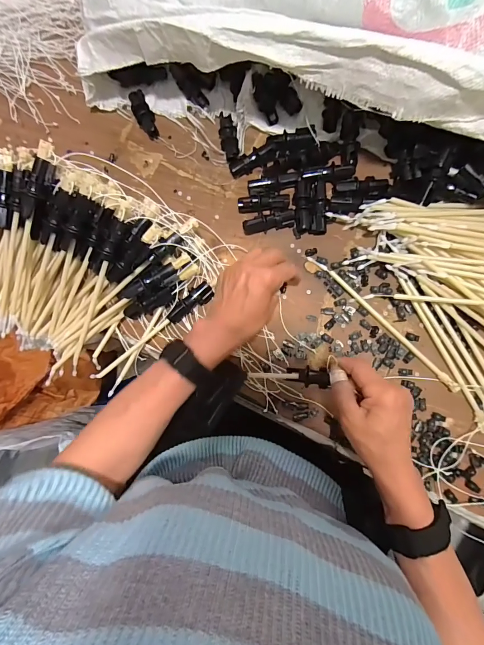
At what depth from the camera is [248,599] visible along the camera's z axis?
7.00 inches

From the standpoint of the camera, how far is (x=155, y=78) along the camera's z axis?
1.541 ft

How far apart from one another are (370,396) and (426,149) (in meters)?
0.296

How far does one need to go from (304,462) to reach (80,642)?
284mm

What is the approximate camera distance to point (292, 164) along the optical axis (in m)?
0.435

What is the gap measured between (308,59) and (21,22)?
1.517 feet

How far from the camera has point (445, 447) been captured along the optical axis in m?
0.384

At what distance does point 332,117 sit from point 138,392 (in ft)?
1.386

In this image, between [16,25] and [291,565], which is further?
[16,25]

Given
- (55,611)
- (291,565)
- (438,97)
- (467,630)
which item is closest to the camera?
(55,611)

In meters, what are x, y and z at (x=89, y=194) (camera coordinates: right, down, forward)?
(-0.160, -0.134, 0.352)

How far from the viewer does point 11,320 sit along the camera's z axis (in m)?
0.432

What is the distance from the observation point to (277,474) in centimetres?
37.6

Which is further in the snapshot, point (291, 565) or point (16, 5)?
point (16, 5)

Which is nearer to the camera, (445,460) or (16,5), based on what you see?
(445,460)

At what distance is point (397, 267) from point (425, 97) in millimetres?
174

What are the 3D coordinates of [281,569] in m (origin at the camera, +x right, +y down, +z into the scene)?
(0.024, 0.147, 0.200)

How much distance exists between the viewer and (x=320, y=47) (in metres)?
0.318

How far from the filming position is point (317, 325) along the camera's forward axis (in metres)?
0.426

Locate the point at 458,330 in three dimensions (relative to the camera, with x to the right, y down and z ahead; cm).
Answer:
(25.9, 0.9, 40.0)

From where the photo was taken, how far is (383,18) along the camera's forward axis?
33.0 cm

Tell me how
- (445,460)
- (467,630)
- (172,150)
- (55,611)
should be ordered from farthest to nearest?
(172,150), (445,460), (467,630), (55,611)

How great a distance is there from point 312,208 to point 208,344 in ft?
0.758
